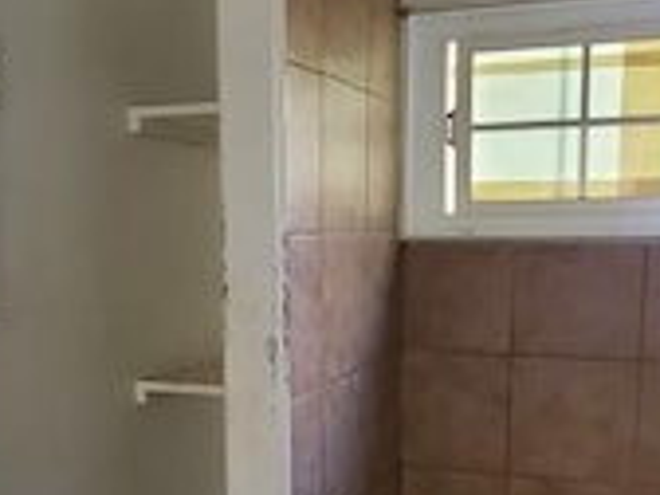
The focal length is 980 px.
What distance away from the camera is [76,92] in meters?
1.82

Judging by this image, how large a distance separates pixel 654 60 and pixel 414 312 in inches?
29.3

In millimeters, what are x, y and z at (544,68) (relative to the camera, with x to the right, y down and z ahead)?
(469, -386, 2299)

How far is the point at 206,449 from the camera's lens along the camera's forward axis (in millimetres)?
2292

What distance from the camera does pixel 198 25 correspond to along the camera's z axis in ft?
7.06

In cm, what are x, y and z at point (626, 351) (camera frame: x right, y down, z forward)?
(64, 24, 217)

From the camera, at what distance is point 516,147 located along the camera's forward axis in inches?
91.1

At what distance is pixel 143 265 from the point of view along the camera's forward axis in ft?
6.66

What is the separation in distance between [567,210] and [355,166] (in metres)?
0.55

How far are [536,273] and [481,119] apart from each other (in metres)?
0.38

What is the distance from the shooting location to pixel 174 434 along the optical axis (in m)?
2.15

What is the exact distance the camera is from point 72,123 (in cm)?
181

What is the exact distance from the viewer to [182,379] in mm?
2010

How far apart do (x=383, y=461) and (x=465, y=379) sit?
275 mm

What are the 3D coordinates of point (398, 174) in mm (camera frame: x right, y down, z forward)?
(148, -154, 2297)

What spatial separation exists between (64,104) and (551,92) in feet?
3.62

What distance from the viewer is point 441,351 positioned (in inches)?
89.8
